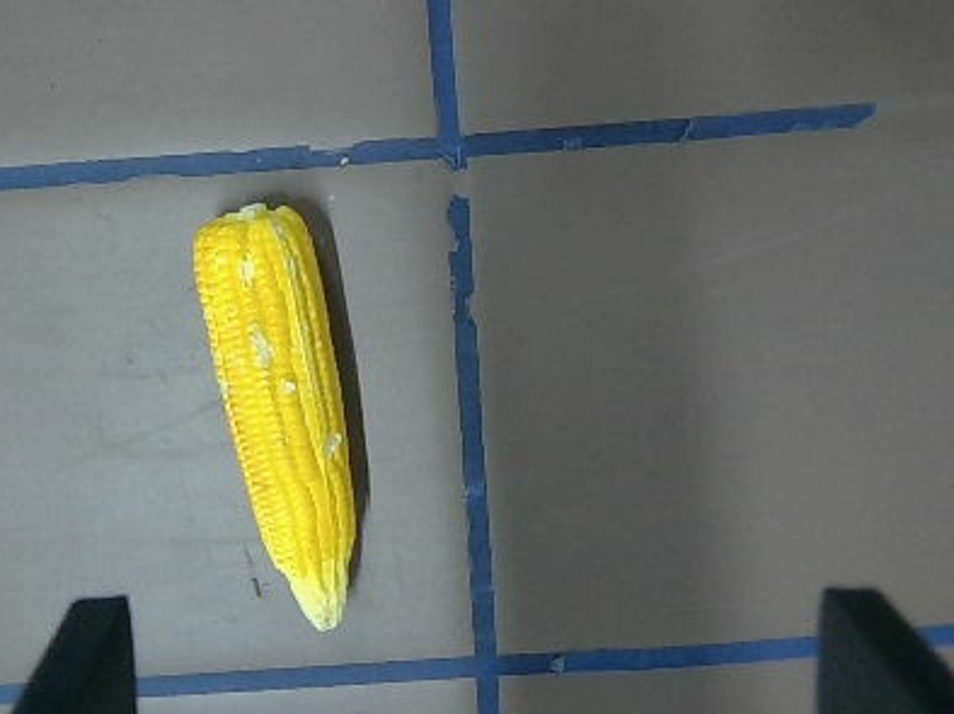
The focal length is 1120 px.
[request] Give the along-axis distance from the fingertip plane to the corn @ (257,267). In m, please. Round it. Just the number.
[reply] 0.30
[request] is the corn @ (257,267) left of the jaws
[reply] Yes
